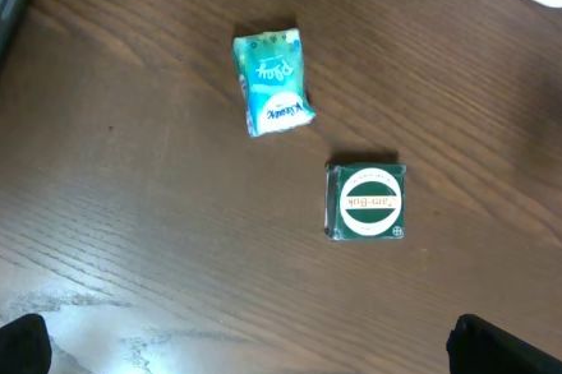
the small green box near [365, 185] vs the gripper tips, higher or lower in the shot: higher
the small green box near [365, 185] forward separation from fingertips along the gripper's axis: 24.0 cm
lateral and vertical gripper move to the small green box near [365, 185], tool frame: right by 10.0 cm, down by 7.3 cm
